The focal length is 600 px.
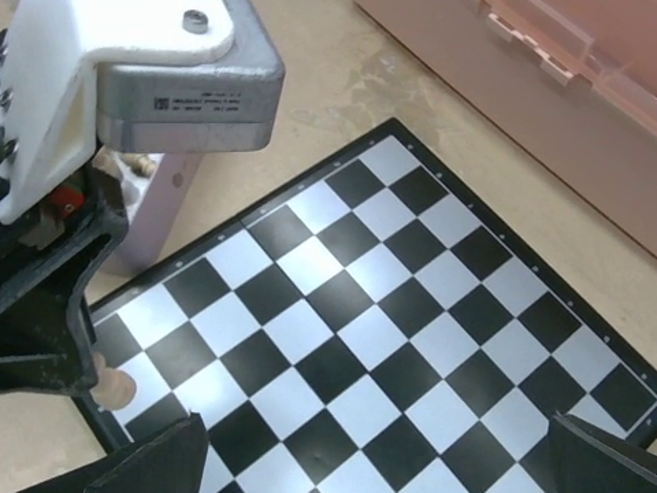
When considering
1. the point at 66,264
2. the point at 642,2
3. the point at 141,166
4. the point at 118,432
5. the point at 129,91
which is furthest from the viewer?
the point at 141,166

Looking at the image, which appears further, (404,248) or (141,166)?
(141,166)

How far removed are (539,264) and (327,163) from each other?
16.4cm

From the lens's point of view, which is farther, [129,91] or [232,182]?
[232,182]

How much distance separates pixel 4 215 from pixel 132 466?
76 millimetres

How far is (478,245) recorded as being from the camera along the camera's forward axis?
395 millimetres

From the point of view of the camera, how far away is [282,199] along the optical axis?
0.415m

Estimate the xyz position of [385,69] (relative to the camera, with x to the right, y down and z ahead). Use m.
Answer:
(0.048, -0.146, 0.495)

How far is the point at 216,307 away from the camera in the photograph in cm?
37.7

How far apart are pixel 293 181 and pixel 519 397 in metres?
0.210

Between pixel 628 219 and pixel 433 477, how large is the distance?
0.226 m

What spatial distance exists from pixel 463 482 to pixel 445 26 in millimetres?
312

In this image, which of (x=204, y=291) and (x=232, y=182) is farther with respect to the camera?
(x=232, y=182)

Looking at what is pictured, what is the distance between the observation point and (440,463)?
328 mm

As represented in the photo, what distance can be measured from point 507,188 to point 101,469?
0.385 metres

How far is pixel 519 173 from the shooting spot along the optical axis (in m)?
0.443

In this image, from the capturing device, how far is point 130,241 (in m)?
0.376

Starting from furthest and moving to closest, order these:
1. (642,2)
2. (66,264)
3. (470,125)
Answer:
(470,125) > (642,2) > (66,264)

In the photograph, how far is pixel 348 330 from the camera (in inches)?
14.46

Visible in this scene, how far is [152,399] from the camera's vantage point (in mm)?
349

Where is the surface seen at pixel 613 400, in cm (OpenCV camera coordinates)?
(17.4, 9.4, 34.3)

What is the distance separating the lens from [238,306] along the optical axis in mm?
377

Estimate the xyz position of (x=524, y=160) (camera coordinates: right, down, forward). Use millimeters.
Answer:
(151, -66, 448)
